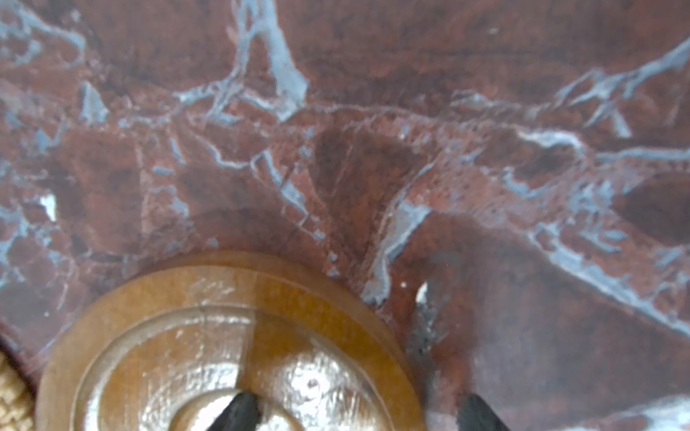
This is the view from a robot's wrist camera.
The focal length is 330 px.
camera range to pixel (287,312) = 0.08 m.
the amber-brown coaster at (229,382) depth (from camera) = 0.09 m.
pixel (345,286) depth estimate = 0.09 m.
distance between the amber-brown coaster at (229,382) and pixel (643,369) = 0.11 m.
